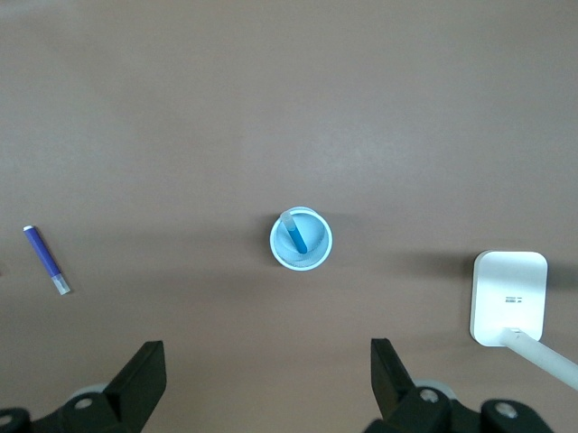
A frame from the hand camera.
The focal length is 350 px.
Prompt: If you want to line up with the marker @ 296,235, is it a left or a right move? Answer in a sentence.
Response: In this image, the marker @ 296,235 sits on the gripper's right.

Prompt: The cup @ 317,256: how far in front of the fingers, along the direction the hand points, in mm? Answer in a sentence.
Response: Moving straight along its axis, the tool tip reaches the level of the cup @ 317,256 after 365 mm.

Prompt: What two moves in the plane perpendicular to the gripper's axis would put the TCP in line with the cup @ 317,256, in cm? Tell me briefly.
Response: Go 5.4 cm to the right and 4.2 cm down.

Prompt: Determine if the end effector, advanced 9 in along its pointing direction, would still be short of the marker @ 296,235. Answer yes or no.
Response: Yes

